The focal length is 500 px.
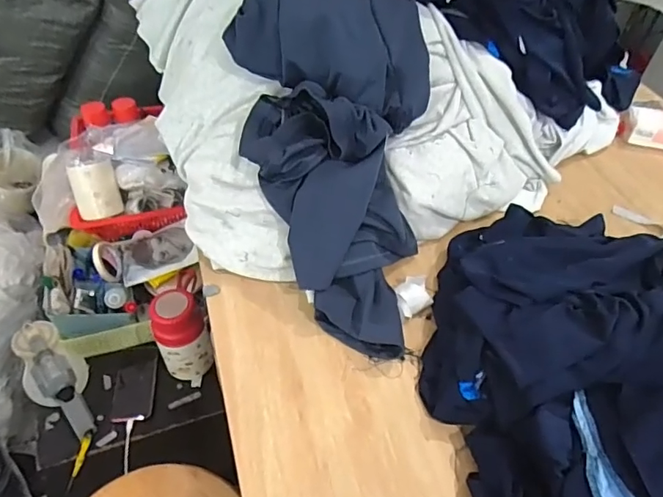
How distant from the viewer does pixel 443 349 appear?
0.677 meters

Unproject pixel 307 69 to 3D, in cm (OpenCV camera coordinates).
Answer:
(-3.9, -29.0, 80.3)

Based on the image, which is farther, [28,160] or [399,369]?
[28,160]

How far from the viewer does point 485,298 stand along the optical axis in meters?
0.679

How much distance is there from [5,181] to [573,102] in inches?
61.80

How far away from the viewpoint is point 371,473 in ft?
1.936

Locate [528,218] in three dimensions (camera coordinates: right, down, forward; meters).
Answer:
(0.312, -0.048, 0.787)

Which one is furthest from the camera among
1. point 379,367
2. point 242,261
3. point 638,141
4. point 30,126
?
point 30,126

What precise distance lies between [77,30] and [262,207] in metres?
1.564

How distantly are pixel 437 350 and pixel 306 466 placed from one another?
233 mm

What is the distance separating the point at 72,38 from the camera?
1.922 metres

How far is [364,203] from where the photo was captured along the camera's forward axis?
75.2cm

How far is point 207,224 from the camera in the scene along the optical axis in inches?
31.19

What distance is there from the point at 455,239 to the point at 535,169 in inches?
9.85

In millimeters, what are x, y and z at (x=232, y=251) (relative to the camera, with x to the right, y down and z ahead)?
(-152, 5, 766)

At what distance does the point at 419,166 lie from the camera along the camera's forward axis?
84.2 centimetres

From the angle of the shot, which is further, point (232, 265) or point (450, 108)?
point (450, 108)

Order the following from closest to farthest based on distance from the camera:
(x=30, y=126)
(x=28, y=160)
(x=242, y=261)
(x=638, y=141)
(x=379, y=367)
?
1. (x=379, y=367)
2. (x=242, y=261)
3. (x=638, y=141)
4. (x=28, y=160)
5. (x=30, y=126)

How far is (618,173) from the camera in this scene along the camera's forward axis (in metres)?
1.045

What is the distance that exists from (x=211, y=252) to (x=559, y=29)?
0.748 meters

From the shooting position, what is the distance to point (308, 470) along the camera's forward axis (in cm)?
59.1

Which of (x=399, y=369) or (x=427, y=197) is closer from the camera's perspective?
(x=399, y=369)

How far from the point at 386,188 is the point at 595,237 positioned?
342 mm
